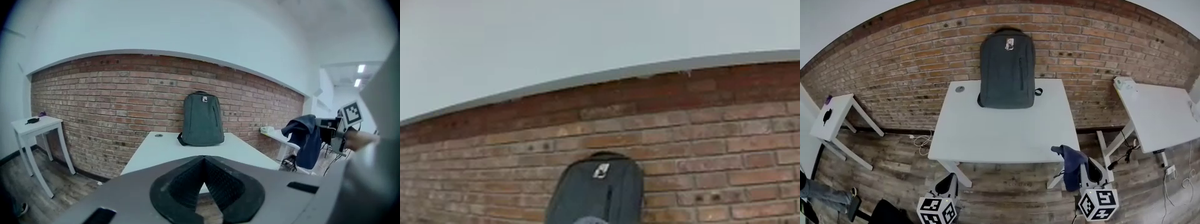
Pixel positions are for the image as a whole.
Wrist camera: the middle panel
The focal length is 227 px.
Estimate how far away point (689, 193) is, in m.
0.769
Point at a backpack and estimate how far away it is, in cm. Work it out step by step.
Position in the image: (596, 187)
Edges: (549, 201), (644, 192)
Apparent size = √((644 − 549)² + (201 − 192)²) = 95 px
Actual size ≈ 30.1 cm
Depth = focal length × actual size ÷ apparent size = 227 × 30.1 ÷ 95 = 71.9 cm
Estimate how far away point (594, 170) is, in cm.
77.2
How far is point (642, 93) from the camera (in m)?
0.855
